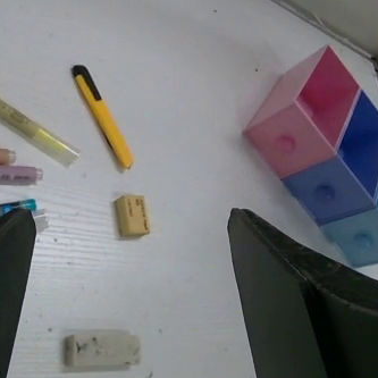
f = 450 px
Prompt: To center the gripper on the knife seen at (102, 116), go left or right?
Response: left

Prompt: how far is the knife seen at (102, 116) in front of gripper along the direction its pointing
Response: 19.8 cm

